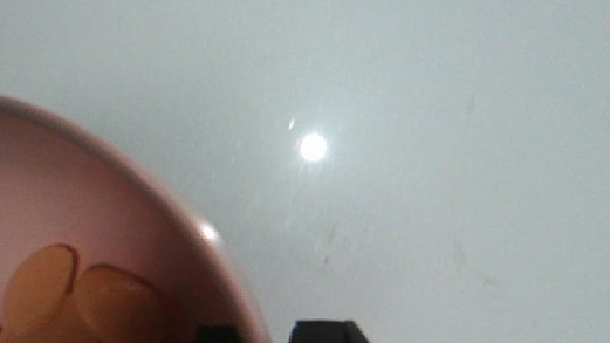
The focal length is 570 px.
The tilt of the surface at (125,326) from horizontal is 21°.
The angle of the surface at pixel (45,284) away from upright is 69°.
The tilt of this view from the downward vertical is 25°.
